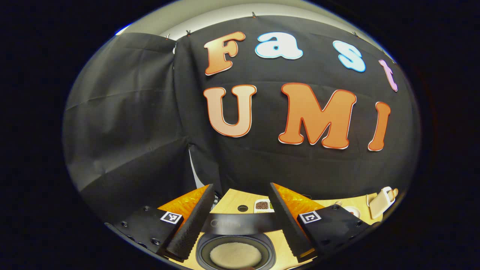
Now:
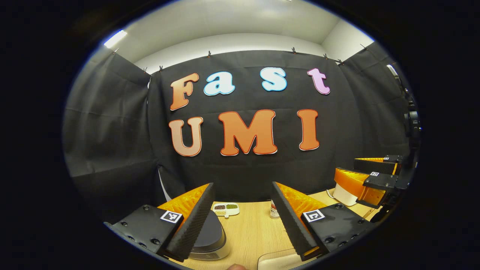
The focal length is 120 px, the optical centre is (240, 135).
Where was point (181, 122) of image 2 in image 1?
[222, 90]
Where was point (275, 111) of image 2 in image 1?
[356, 96]
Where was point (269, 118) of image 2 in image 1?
[349, 103]
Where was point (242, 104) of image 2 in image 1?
[315, 76]
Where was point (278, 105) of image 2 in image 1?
[357, 90]
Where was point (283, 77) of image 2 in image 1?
[360, 57]
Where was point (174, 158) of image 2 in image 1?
[211, 136]
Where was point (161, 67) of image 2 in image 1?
[189, 31]
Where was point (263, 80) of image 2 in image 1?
[339, 53]
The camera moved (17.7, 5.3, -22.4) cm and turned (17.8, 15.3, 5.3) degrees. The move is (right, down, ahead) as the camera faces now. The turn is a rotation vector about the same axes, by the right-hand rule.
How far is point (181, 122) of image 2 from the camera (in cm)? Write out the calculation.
Match in image 1: (222, 90)
Lens distortion: too large to triangulate
Estimated depth ≈ 86.3 cm
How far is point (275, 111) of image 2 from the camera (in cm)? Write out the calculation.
Match in image 1: (356, 96)
Lens distortion: too large to triangulate
Estimated depth ≈ 73.8 cm
